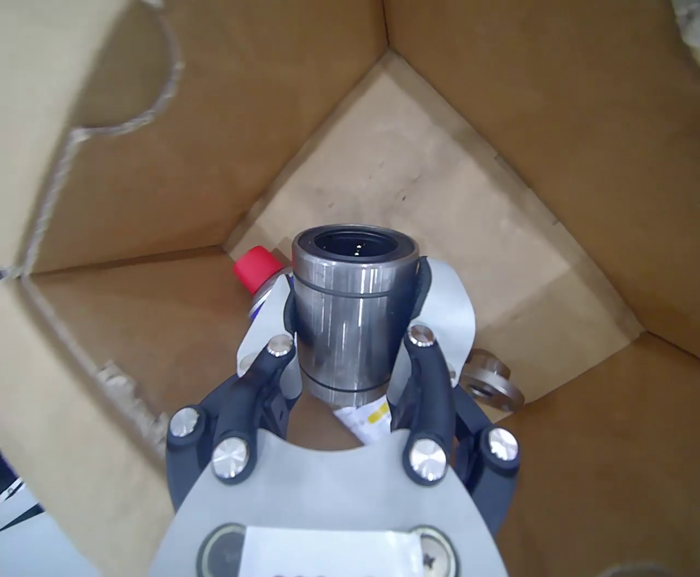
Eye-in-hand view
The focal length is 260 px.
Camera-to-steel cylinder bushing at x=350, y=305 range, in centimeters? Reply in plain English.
Seen from the camera, the steel cylinder bushing at x=350, y=305 lies at a depth of 9.3 cm.

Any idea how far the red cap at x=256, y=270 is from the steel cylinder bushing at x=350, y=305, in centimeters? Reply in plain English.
The steel cylinder bushing at x=350, y=305 lies at a distance from the red cap at x=256, y=270 of about 12.6 cm.

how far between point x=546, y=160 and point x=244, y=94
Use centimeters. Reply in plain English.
Going straight from point x=546, y=160 to point x=244, y=94 covers 16.9 cm.

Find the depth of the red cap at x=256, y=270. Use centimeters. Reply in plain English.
The z-distance from the camera to the red cap at x=256, y=270 is 19.6 cm.

